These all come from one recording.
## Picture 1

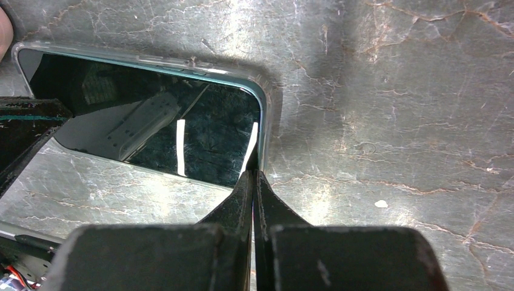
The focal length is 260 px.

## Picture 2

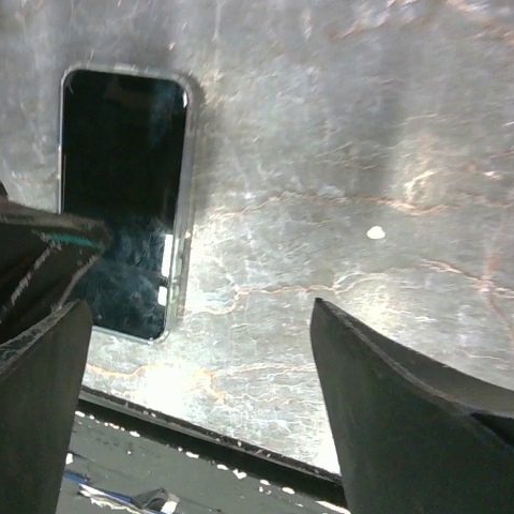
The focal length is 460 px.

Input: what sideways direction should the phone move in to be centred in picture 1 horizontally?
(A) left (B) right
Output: (B)
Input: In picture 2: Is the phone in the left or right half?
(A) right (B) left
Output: (B)
